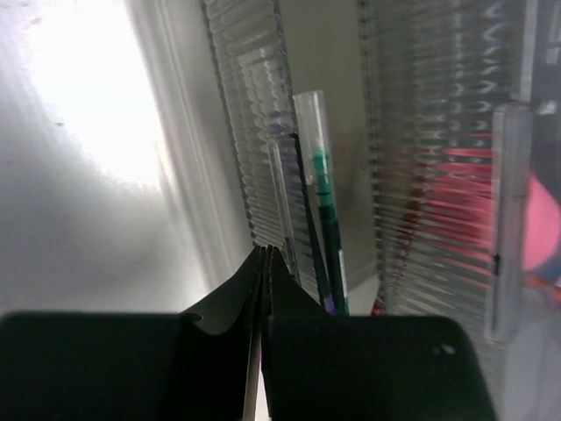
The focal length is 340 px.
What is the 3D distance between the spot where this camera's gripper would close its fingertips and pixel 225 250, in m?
0.083

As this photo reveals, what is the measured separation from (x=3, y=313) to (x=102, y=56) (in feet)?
0.444

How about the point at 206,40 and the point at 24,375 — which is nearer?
the point at 24,375

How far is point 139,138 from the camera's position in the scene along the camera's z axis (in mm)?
185

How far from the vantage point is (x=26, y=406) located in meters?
0.029

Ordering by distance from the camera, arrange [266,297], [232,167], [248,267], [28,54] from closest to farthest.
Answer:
[266,297] → [248,267] → [28,54] → [232,167]

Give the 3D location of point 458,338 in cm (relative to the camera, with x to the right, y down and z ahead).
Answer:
(1.7, 1.2, 3.3)

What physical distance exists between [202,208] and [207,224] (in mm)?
11

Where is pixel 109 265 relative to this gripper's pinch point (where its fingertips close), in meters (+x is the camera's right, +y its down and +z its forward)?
(-0.089, 0.011, 0.039)

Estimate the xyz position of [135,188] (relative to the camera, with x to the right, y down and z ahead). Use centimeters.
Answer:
(-8.0, -1.5, 18.8)

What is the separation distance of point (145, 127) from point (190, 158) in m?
0.030

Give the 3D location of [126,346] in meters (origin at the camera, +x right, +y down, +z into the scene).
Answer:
(-0.014, 0.012, 0.032)

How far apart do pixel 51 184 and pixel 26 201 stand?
0.043 feet

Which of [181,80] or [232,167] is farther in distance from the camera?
[232,167]

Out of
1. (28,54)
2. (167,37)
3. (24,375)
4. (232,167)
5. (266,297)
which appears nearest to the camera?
(24,375)

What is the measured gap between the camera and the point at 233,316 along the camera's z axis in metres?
0.075

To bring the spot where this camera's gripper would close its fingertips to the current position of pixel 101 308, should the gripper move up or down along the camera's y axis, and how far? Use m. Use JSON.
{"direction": "down", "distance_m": 0.035}

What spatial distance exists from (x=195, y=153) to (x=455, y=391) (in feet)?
0.631

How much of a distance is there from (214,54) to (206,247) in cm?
11.5

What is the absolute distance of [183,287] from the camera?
21.5 centimetres

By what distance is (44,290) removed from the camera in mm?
174

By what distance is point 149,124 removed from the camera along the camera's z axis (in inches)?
7.32

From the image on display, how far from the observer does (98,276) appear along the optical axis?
0.612ft

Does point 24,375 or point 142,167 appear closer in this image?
point 24,375

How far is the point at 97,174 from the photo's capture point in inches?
6.97

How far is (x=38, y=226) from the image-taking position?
167 mm

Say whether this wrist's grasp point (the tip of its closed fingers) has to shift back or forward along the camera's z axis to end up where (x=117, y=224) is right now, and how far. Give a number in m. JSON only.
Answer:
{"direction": "forward", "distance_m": 0.038}
